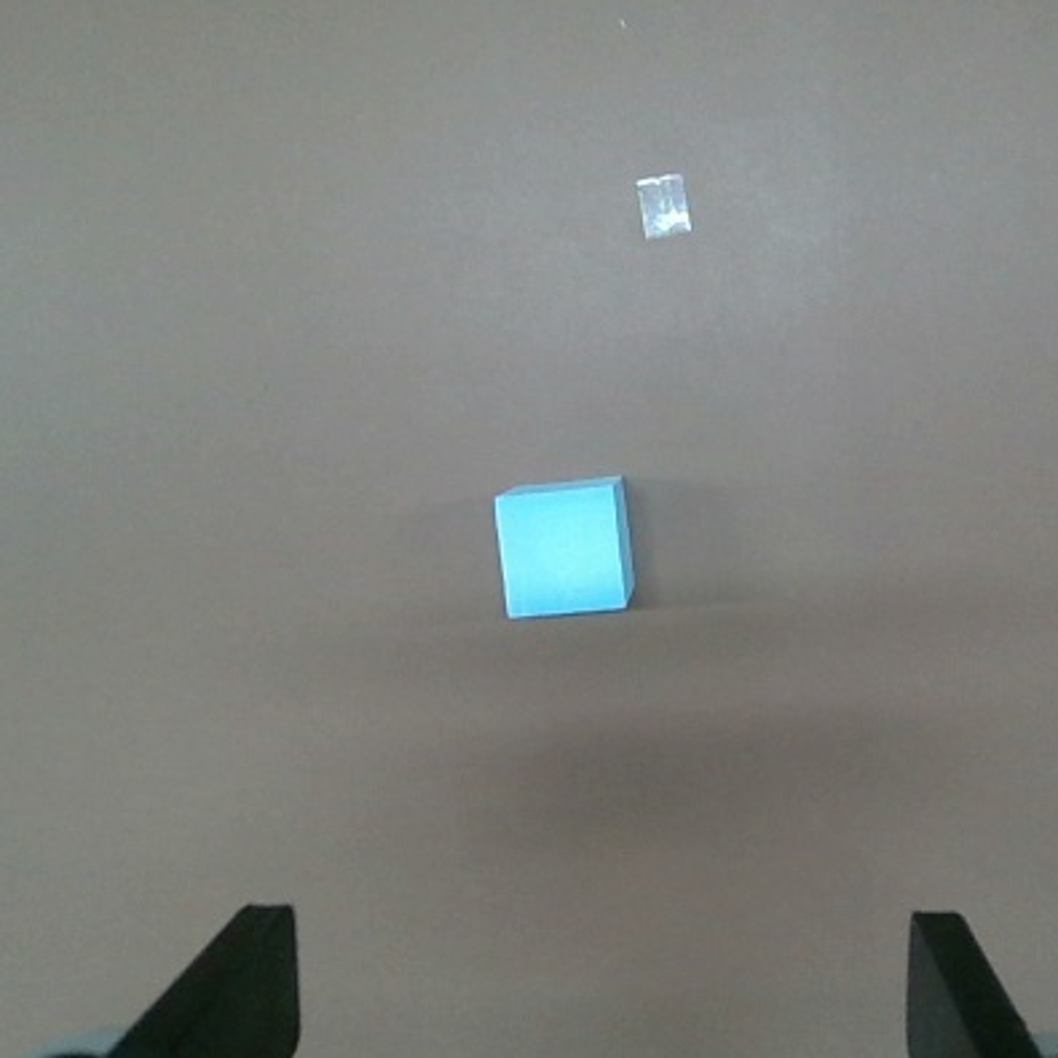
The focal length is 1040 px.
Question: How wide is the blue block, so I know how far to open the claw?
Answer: 2.5 inches

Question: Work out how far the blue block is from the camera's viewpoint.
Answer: 20.6 inches

